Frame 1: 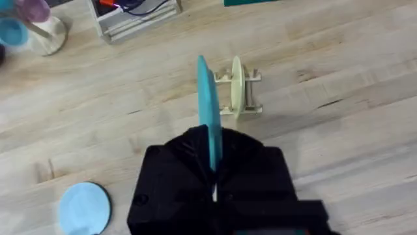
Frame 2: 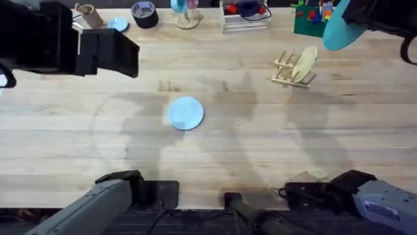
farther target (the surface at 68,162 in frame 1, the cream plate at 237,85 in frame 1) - The surface at 68,162 in frame 1.
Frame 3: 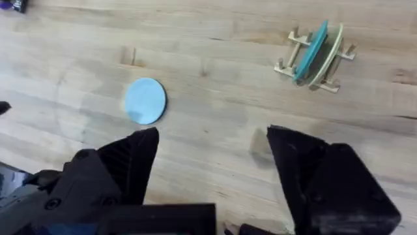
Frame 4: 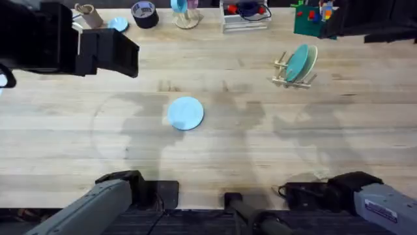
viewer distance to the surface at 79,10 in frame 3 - 26.7 inches.
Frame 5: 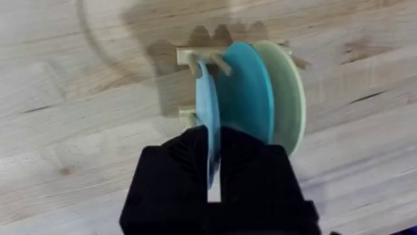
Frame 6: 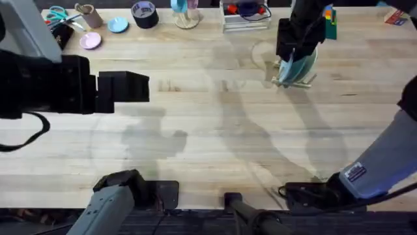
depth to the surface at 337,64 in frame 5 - 11.7 inches.
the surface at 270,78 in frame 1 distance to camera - 19.6 inches.
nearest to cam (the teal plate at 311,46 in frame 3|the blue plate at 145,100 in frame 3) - The teal plate.
